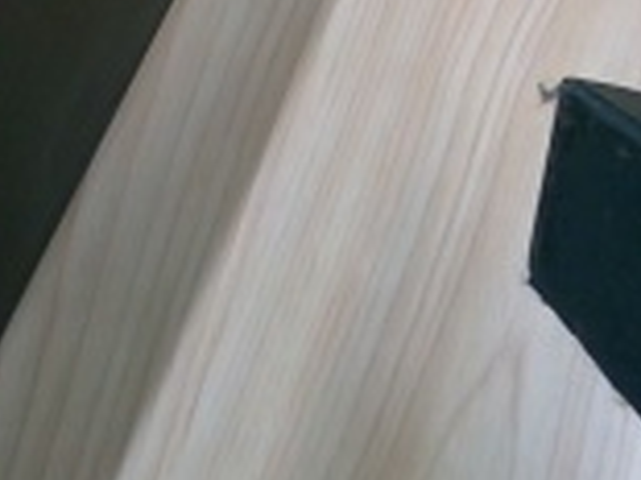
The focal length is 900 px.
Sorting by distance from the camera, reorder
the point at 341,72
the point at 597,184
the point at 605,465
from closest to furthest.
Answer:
the point at 597,184 < the point at 605,465 < the point at 341,72

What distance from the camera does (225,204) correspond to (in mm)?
181

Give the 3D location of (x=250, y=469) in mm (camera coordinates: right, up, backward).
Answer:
(-13, -41, -166)

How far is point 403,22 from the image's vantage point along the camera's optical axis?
193 millimetres

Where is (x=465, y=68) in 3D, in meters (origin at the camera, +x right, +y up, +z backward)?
(0.029, 0.035, -0.189)

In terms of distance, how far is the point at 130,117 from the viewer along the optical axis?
187 mm

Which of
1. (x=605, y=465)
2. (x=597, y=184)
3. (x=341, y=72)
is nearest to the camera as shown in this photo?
(x=597, y=184)

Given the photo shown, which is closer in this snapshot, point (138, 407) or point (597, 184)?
point (597, 184)

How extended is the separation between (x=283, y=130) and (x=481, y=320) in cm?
5.3

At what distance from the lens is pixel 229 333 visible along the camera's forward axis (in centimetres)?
17.3

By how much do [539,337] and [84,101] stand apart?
95 mm

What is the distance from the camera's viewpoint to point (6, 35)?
0.437 ft

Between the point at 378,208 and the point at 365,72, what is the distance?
3.0 centimetres

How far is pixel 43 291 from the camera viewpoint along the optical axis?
0.578ft

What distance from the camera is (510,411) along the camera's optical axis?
0.550 feet

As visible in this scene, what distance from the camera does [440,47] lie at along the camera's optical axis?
0.625ft

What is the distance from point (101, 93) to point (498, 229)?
0.267ft

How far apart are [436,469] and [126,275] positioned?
0.067 metres

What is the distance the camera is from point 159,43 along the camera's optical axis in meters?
0.193

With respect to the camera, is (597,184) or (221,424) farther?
(221,424)

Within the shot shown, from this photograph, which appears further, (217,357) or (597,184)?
(217,357)

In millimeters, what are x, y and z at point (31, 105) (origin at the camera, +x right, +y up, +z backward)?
(-50, 23, -150)

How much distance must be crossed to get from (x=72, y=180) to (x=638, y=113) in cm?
11.8
